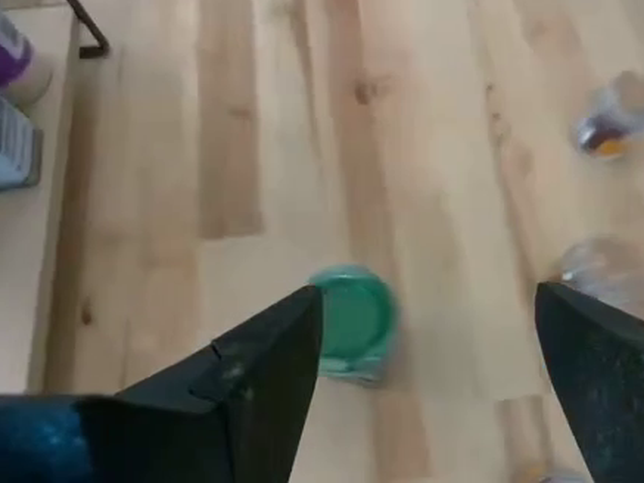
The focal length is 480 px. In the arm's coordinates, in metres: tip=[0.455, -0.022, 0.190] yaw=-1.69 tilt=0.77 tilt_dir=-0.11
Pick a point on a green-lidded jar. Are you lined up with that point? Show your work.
Green-lidded jar: at (361, 312)
Where the gripper would land, going straight down: (412, 386)
Gap right in the picture ≈ -0.023 m
Gap up in the picture ≈ 0.019 m
Picture right, in the arm's axes = (cos(yaw), sin(yaw)) = (cos(-1.69), sin(-1.69)) = (-0.119, -0.993)
Picture up, in the arm's axes = (-sin(yaw), cos(yaw)) = (0.993, -0.119)
Move = gap right × picture right + gap up × picture up = -0.023 × (-0.119, -0.993) + 0.019 × (0.993, -0.119) = (0.022, 0.021) m
Target = tip + move = (0.455, -0.022) + (0.022, 0.021) = (0.477, -0.001) m
Distance to move = √(0.022² + 0.021²) = 0.030 m
Lined up (within 0.02 m)? 0.030 ≥ 0.02, so no
